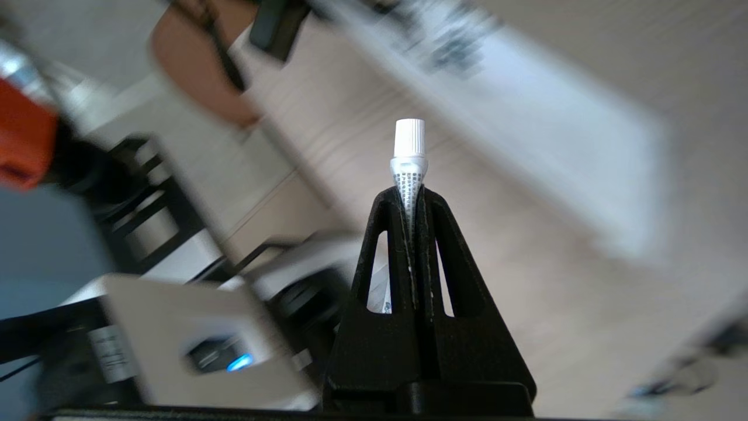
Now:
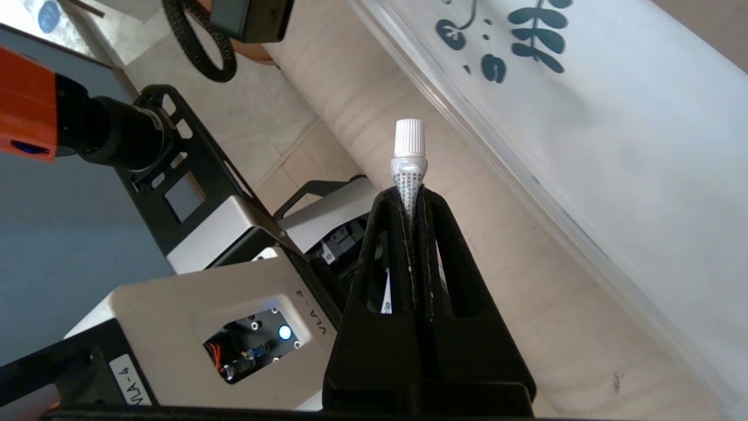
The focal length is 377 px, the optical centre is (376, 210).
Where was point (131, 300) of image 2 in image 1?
[115, 285]
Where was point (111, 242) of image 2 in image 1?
[51, 295]
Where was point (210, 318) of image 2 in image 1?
[181, 320]
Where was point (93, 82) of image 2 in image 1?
hidden
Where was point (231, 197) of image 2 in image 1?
[202, 231]
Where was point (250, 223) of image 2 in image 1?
[219, 254]
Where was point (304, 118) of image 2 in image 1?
[270, 181]
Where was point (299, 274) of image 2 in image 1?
[261, 305]
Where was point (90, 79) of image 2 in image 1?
hidden
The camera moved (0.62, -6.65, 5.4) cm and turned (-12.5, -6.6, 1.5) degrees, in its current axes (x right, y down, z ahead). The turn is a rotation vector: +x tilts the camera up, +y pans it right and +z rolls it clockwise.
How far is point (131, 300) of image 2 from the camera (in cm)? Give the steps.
Match in image 1: (115, 285)
Lens distortion: small
Corrected for the turn = (115, 285) rotated by (12.5, 6.6, -1.5) degrees = (180, 205)
Shift in y = 205 - 300 = -95 px
Pixels from centre = 205 - 210 = -5 px
Depth = (focal length · move down - pixels from centre · move ahead) / shift = (377 · (-6.65) - (-5) · 5.4) / (-95) = (-2507.05 - (-27)) / (-95) = -2480.05 / (-95) = 26.1 cm
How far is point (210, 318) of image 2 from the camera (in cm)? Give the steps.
Match in image 1: (181, 320)
Lens distortion: small
Corrected for the turn = (181, 320) rotated by (12.5, 6.6, -1.5) degrees = (241, 236)
Shift in y = 236 - 318 = -82 px
Pixels from centre = 236 - 210 = 26 px
Depth = (focal length · move down - pixels from centre · move ahead) / shift = (377 · (-6.65) - 26 · 5.4) / (-82) = (-2507.05 - 140.4) / (-82) = -2647.45 / (-82) = 32.3 cm
